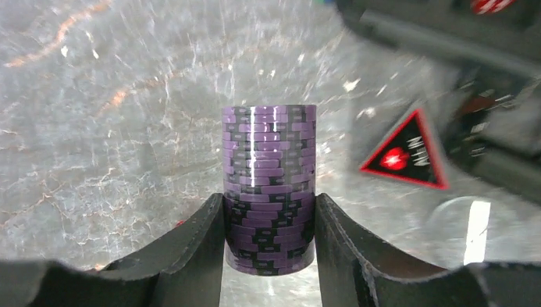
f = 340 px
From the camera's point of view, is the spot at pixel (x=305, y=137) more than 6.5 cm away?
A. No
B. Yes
B.
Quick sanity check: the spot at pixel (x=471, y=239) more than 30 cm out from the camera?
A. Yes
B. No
B.
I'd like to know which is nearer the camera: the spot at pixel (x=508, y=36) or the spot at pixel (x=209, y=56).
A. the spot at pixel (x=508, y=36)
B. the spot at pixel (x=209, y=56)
A.
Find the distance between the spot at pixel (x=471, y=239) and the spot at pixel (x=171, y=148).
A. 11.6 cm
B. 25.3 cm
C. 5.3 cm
B.
